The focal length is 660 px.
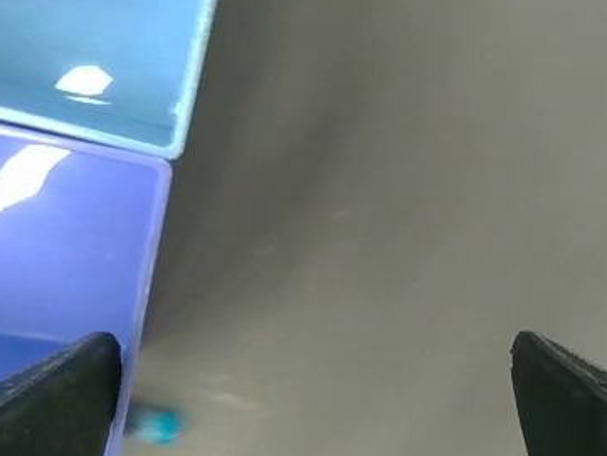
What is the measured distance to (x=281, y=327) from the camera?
0.219 metres

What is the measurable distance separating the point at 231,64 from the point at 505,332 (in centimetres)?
13.1

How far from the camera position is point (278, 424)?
0.734 feet

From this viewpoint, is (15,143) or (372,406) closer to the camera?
(15,143)

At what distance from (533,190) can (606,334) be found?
0.063 m

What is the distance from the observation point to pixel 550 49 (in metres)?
0.219

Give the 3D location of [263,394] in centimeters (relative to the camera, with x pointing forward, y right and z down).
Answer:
(22.1, -1.3, 5.6)

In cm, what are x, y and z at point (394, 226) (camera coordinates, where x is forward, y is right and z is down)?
(22.0, 3.0, 0.0)

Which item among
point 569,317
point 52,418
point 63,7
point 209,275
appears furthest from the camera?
point 569,317

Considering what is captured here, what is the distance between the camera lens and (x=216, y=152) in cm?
20.7

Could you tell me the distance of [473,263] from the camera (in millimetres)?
226

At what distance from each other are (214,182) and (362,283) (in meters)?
0.059

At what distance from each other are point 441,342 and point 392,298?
0.025 metres

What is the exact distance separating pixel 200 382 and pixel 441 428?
0.289 feet

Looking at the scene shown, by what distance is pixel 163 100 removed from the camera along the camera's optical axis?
0.191m

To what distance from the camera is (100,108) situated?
18.7 cm

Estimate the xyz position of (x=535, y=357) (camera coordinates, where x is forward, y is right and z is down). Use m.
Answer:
(0.131, 0.047, 0.026)

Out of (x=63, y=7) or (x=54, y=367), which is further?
(x=63, y=7)

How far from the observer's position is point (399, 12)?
20.9cm

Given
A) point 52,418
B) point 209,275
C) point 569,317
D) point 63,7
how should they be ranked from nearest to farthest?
point 52,418
point 63,7
point 209,275
point 569,317

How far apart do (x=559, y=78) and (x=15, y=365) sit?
0.192 m

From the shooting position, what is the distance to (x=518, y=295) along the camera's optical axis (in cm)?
23.1

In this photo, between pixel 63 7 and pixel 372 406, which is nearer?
pixel 63 7
